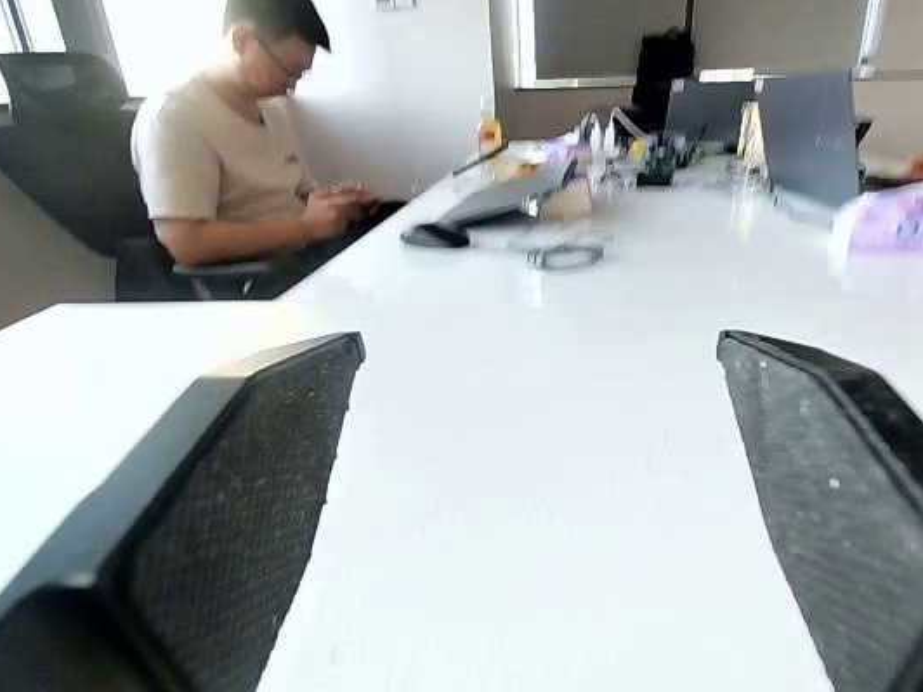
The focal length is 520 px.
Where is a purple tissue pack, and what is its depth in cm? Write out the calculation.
Pixel: (899, 219)
Endpoints: (904, 189), (906, 250)
Span in the image = √((906 − 904)² + (250 − 189)²) = 61 px
Actual span ≈ 7.6 cm
Depth = focal length × actual span / span in the image = 520 × 7.6 / 61 = 64.8 cm
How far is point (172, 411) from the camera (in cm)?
6.4
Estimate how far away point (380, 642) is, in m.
0.221
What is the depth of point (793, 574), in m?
0.073
